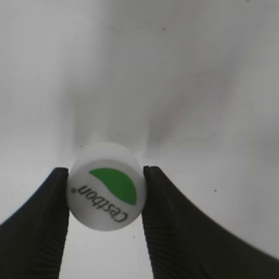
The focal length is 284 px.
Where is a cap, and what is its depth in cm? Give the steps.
Pixel: (107, 195)
Endpoints: (106, 142), (106, 230)
Apparent span = 230 - 142 = 88 px
Real span ~ 3.5 cm
Distance from the camera = focal length * real span / apparent span = 284 * 3.5 / 88 = 11.3 cm
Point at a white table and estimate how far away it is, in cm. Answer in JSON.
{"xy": [10, 87], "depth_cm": 13.5}
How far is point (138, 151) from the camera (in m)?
0.14
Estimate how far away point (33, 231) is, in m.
0.07
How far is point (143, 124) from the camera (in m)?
0.14
